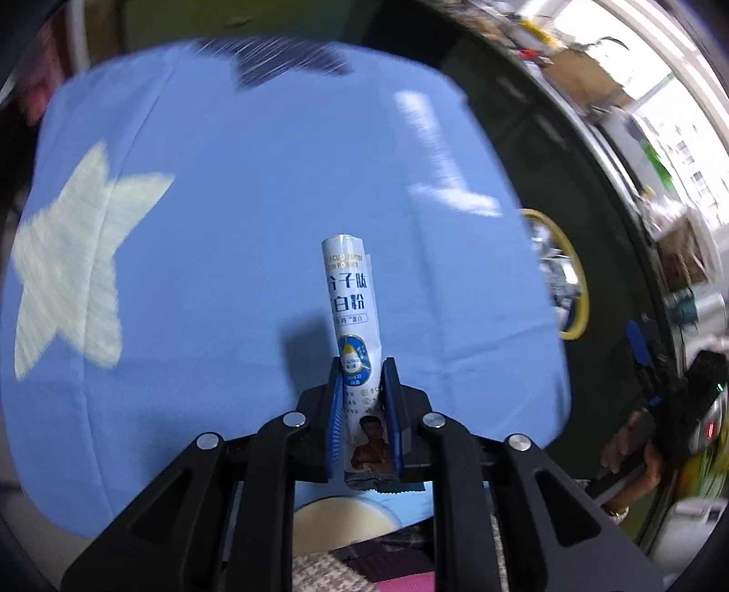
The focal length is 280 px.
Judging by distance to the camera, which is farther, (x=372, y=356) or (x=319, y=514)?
(x=319, y=514)

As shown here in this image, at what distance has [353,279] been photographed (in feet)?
0.386

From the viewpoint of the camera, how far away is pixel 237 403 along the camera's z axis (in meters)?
0.160

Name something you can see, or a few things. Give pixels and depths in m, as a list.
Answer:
- glossy white plastic sachet [352,318]: 0.114 m
- blue tablecloth [237,237]: 0.190 m

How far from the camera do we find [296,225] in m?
0.209

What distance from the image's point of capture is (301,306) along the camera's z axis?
19.3 cm

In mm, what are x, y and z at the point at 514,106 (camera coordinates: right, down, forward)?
(472, -591, 618)

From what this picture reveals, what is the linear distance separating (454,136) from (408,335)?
0.289 metres

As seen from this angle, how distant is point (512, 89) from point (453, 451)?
955mm

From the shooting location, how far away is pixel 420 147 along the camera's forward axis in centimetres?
29.0

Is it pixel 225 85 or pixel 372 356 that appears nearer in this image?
pixel 372 356

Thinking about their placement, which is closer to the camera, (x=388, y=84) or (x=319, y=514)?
(x=319, y=514)

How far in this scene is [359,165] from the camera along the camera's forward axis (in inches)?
9.80

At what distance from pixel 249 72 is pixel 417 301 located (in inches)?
13.21

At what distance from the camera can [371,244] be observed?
0.228 meters

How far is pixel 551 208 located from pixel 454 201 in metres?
0.617

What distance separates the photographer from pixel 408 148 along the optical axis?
11.09 inches

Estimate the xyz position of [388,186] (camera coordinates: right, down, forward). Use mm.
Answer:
(26, -108, 253)
